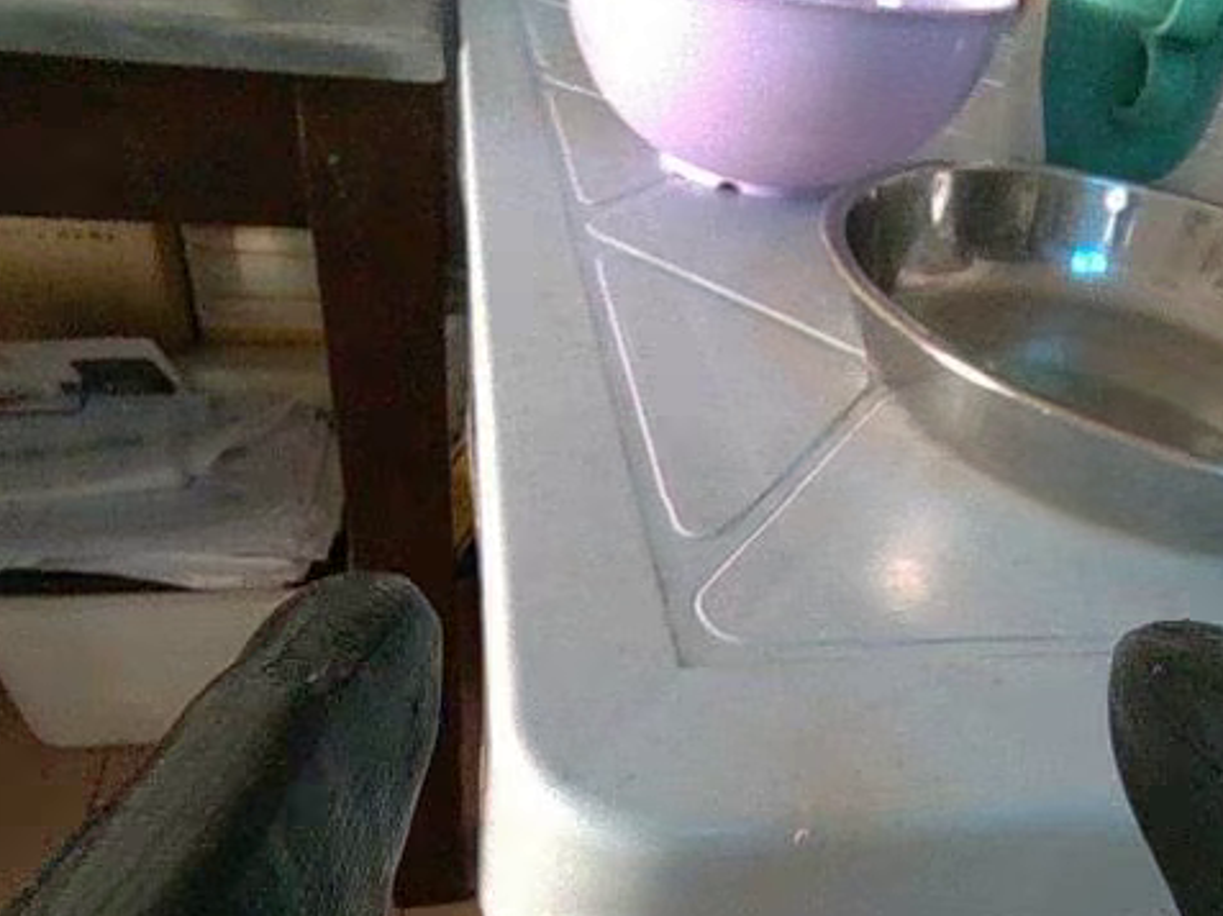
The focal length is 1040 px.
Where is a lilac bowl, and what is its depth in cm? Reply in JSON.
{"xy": [775, 78], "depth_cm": 28.3}
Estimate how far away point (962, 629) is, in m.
0.180
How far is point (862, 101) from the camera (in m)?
0.290
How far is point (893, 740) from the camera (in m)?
0.158
